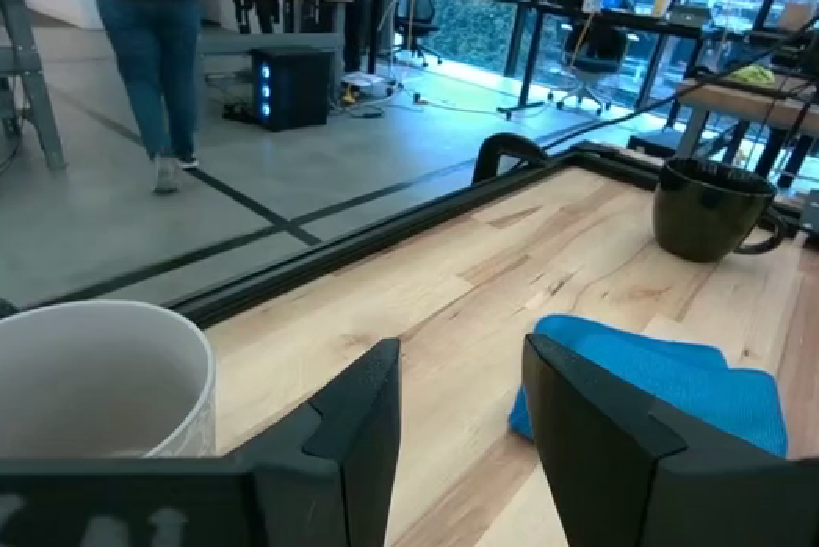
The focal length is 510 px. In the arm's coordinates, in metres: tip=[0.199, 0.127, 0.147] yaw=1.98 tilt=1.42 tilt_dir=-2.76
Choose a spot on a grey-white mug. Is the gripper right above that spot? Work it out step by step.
Grey-white mug: pixel (57, 373)
Going straight down, the gripper lands: below the picture
Offset right in the picture ≈ -0.153 m
Offset up in the picture ≈ 0.083 m
Picture right, in the arm's axes = (cos(yaw), sin(yaw)) = (cos(1.98), sin(1.98)) = (-0.398, 0.917)
Picture up, in the arm's axes = (-sin(yaw), cos(yaw)) = (-0.917, -0.398)
Move = offset right × picture right + offset up × picture up = -0.153 × (-0.398, 0.917) + 0.083 × (-0.917, -0.398) = (-0.015, -0.173) m
Goal = tip + move = (0.199, 0.127) + (-0.015, -0.173) = (0.184, -0.046) m
Length of the move = √((-0.015)² + (-0.173)²) = 0.174 m
Lined up (within 0.02 m)? 0.174 ≥ 0.02, so no
